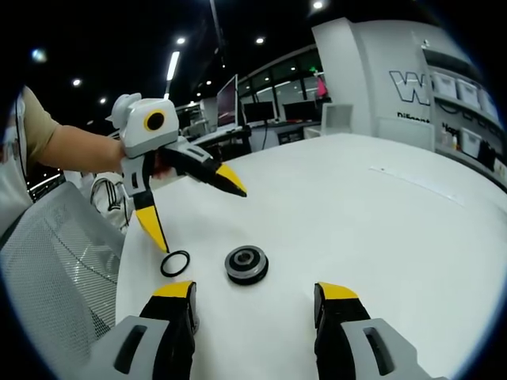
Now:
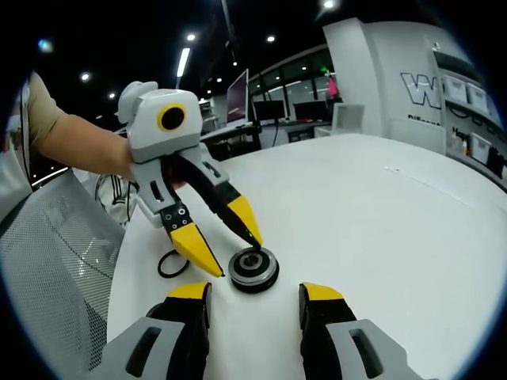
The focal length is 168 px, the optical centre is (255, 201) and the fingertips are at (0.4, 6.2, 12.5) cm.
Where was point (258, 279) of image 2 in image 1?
[250, 273]
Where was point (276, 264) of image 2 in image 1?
[265, 260]
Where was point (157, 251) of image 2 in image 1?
[158, 253]
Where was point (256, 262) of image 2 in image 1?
[248, 258]
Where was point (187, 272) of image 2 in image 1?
[187, 270]
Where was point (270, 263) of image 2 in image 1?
[260, 258]
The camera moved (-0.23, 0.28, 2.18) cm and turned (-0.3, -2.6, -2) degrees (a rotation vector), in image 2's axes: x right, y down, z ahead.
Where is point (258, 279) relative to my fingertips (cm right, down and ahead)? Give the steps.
Same point in image 1: (250, 273)
Lens distortion: small
With the camera's turn undone = (250, 273) rotated by (0.3, 2.6, 2) degrees = (255, 272)
Parallax in y = 272 - 279 = -7 px, too small to triangulate
Depth by eye ≈ 12.2 cm
Right of the camera ≈ 0.2 cm
Down from the camera ≈ 6.1 cm
From the fingertips = (right, down, depth) - fingertips = (0.2, 6.1, 12.2) - (0.4, 6.2, 12.5) = (-0.2, -0.1, -0.3) cm
Between the fingers? yes
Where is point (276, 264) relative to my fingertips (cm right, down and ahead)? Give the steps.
Same point in image 1: (265, 260)
Lens distortion: small
With the camera's turn undone = (265, 260) rotated by (0.3, 2.6, 2) degrees = (271, 260)
Parallax in x = 271 - 276 = -5 px, too small to triangulate
Depth by eye ≈ 13.4 cm
Right of the camera ≈ 1.7 cm
Down from the camera ≈ 5.4 cm
From the fingertips = (right, down, depth) - fingertips = (1.7, 5.4, 13.4) - (0.4, 6.2, 12.5) = (1.3, -0.8, 0.9) cm
Between the fingers? maybe
